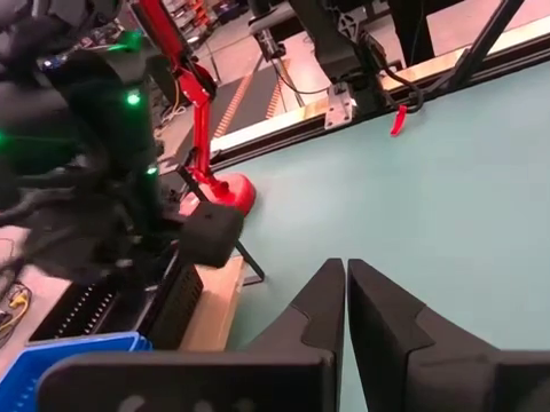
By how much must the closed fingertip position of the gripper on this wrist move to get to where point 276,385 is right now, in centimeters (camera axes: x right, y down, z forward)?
(-2.1, -0.3, -7.2)

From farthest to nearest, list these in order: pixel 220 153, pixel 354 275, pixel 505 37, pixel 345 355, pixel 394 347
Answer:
1. pixel 220 153
2. pixel 505 37
3. pixel 345 355
4. pixel 354 275
5. pixel 394 347

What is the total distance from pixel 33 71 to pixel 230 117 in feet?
9.677

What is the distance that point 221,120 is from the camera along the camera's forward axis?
311.4cm

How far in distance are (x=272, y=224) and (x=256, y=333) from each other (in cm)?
17.3

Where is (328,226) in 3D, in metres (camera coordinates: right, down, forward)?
(0.069, 0.026, 0.475)

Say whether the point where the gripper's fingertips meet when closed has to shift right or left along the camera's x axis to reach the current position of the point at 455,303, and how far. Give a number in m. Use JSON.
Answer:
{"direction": "right", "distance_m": 0.139}

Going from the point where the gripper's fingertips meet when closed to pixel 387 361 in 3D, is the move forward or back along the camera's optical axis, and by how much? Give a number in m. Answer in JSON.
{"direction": "back", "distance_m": 0.043}

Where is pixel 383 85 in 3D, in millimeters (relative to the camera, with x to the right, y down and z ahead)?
(190, -212, 636)

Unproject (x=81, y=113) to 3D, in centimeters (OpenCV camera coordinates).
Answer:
(-11.6, -5.6, 23.6)

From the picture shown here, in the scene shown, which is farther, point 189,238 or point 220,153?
point 220,153

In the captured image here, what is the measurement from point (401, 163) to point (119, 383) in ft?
1.646

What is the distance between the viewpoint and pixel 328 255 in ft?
1.434

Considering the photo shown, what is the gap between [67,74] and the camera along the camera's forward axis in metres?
0.228

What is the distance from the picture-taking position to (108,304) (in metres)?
0.471

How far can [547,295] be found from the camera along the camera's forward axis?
0.278 metres

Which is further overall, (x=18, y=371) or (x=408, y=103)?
(x=408, y=103)

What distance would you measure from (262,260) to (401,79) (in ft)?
1.229

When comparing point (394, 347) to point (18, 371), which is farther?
point (18, 371)

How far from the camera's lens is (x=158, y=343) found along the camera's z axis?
0.360m

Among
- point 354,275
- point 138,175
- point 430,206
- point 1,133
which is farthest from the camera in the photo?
point 430,206

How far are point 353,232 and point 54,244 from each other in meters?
0.306

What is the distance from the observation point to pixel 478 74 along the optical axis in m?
0.548

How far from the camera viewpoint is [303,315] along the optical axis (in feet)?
0.228

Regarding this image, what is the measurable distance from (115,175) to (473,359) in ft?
0.861

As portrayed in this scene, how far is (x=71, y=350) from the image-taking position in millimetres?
347

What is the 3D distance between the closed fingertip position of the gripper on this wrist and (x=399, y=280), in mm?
281
